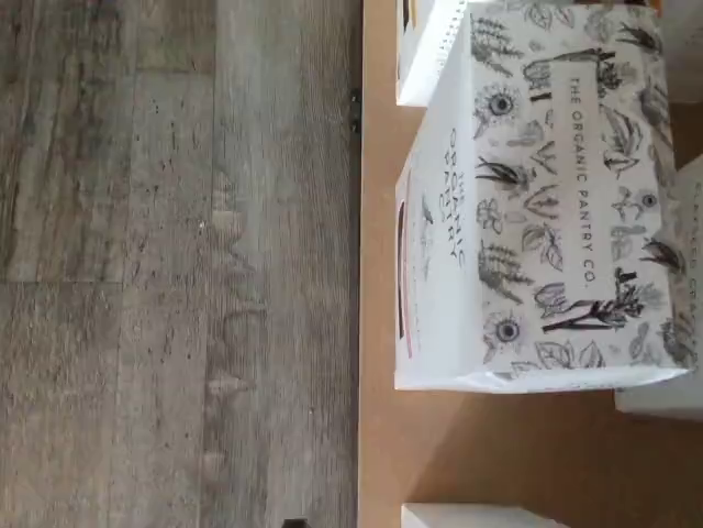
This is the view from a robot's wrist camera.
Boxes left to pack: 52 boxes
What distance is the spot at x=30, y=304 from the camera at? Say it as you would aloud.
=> forty-three centimetres
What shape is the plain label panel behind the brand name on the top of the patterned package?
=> It is a long, narrow rectangle.
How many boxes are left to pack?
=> There are 52 boxes left to pack.
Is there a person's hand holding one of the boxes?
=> No, there isn't.
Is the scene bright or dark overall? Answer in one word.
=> Bright
